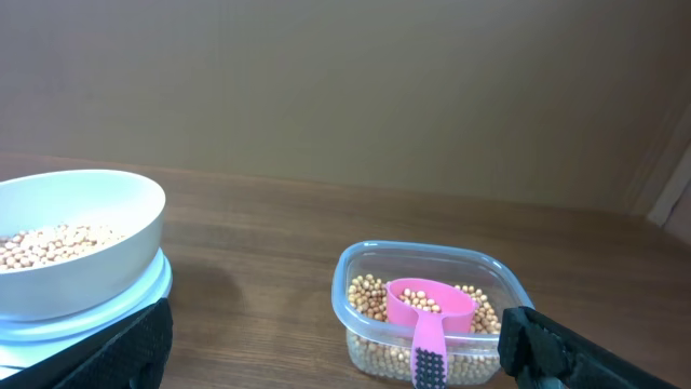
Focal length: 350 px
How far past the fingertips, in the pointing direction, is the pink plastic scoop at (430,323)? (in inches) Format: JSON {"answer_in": 4.6}
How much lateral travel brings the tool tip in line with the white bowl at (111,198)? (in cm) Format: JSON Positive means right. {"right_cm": -24.1}
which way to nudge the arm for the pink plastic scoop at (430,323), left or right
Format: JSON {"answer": "right"}
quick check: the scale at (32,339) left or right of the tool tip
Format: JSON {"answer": "left"}
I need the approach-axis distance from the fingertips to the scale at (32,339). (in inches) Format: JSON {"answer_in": 4.6}
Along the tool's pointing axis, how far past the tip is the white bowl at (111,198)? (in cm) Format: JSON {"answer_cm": 25.3}
